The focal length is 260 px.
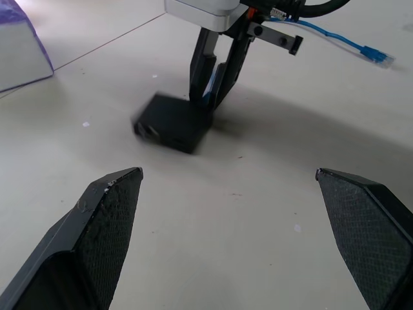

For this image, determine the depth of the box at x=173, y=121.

about 20.2 centimetres

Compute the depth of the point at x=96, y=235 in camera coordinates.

about 6.4 centimetres

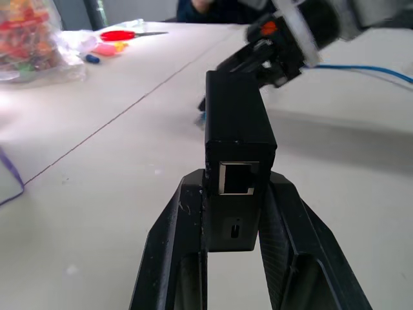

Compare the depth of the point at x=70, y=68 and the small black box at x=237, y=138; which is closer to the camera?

the small black box at x=237, y=138

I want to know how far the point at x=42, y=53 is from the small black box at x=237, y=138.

about 41.1 centimetres

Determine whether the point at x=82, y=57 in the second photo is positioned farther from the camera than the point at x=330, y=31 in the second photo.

yes

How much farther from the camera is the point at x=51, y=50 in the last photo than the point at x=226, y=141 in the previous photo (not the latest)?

17.8 centimetres

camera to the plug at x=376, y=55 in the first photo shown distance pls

about 29.2 centimetres

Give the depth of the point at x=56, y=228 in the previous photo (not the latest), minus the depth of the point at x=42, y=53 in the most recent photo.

-30.4 centimetres

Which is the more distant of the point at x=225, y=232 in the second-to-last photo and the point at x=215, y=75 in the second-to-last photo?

the point at x=215, y=75 in the second-to-last photo

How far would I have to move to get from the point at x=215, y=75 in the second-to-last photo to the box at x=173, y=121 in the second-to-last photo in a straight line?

about 5.3 centimetres

